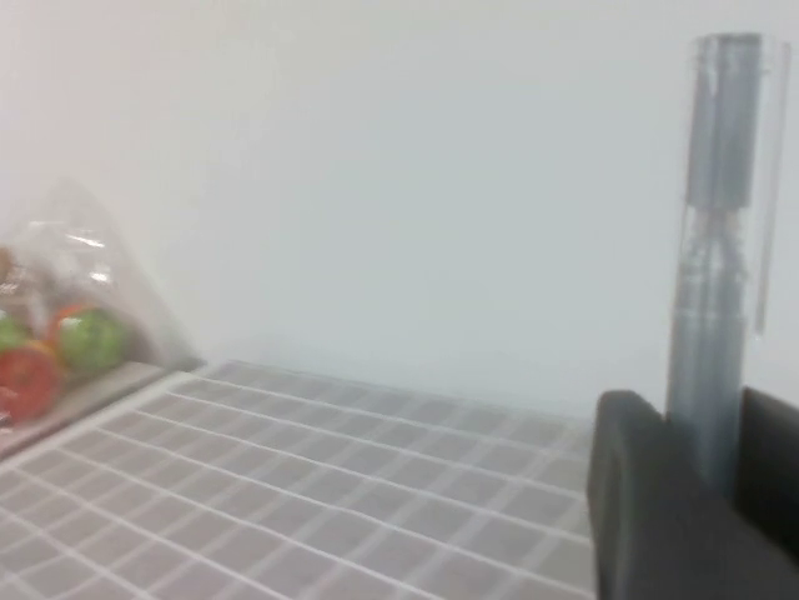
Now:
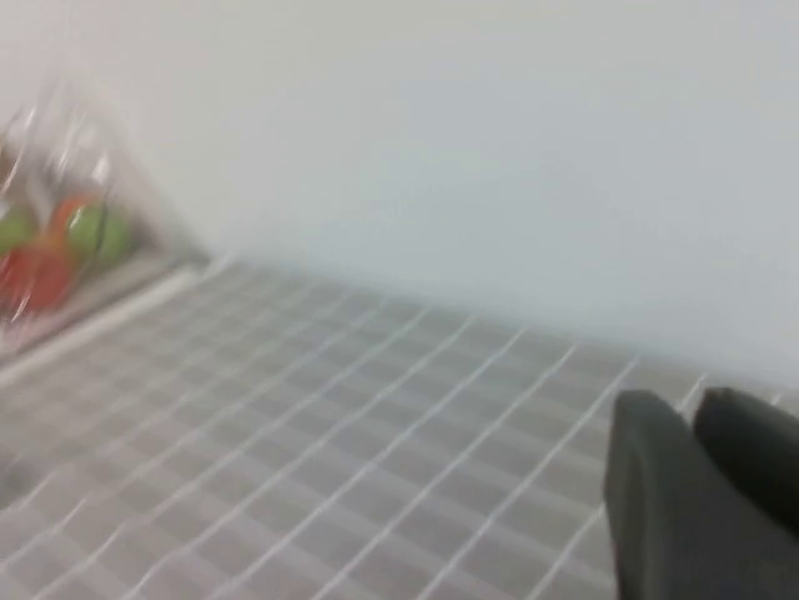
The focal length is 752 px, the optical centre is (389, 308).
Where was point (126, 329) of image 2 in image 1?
[109, 430]
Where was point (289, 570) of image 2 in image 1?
out of view
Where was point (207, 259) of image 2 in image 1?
[201, 364]
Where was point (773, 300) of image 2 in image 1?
[782, 360]
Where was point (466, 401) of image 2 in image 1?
[462, 486]
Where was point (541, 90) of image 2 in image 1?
[525, 157]
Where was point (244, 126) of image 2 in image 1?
[236, 220]
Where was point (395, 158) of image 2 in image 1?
[384, 239]
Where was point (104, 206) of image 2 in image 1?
[100, 312]
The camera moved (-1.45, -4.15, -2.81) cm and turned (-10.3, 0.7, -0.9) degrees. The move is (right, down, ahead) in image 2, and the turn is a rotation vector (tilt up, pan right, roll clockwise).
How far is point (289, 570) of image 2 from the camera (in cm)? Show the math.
Match in image 1: out of view, so can't triangulate
Estimated depth ≈ 44.0 cm
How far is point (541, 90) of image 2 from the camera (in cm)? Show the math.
Match in image 1: (525, 157)
Lens distortion: small
Corrected for the turn = (525, 157) rotated by (10.3, -0.7, 0.9) degrees = (526, 12)
Shift in y = 12 − 90 = -78 px
Pixels from centre = 12 − 308 = -296 px
Depth = (focal length × move down − pixels from centre × move ahead) ÷ shift = (752 × (-4.15) − (-296) × (-2.81)) ÷ (-78) = (-3120.8 − 831.76) ÷ (-78) = -3952.56 ÷ (-78) = 50.7 cm
